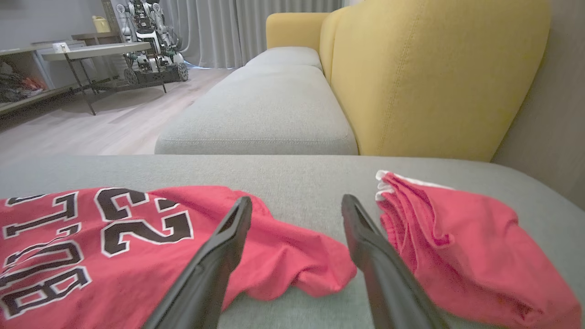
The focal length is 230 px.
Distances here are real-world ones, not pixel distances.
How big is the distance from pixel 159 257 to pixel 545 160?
25.18 inches

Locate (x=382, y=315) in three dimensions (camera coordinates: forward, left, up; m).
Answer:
(0.065, -0.026, -0.044)

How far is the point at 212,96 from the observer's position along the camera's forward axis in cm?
81.2

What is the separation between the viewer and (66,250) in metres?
0.191

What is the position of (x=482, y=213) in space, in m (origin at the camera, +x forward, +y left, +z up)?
(0.232, -0.196, -0.050)

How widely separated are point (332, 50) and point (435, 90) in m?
1.090

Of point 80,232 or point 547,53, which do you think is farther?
point 547,53

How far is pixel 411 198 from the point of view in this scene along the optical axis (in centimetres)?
20.8

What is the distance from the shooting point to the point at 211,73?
2977 millimetres

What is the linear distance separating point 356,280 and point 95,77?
330.1cm

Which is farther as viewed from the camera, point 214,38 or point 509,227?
point 214,38

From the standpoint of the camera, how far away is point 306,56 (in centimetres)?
169.2

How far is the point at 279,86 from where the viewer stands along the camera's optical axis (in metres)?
0.876

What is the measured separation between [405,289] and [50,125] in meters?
2.441

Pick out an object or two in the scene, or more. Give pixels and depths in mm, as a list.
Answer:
- bunched cloth [457, 247]: 166 mm

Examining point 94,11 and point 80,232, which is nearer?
point 80,232

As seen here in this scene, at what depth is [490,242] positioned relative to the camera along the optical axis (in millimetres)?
201

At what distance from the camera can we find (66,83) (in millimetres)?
1993
